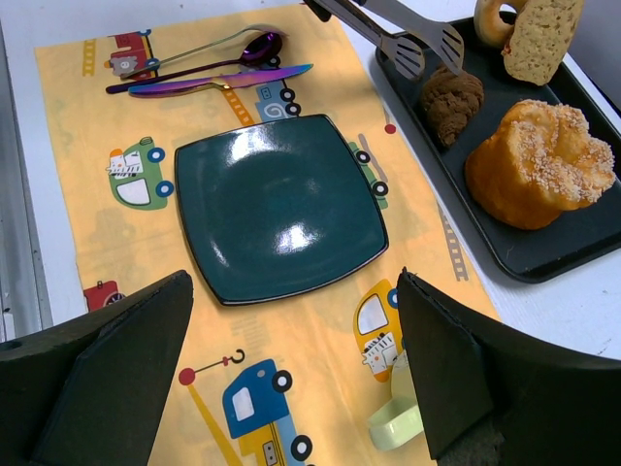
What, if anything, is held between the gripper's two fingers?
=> Nothing.
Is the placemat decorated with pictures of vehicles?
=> Yes, it is.
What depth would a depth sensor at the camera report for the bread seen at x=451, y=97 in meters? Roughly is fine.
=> 0.42 m
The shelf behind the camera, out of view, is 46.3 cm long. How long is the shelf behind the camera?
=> The shelf behind the camera is 46.3 cm long.
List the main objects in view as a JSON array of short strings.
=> ["dark green plate", "placemat", "spoon", "knife", "tongs", "black tray", "baked goods", "pale green cup"]
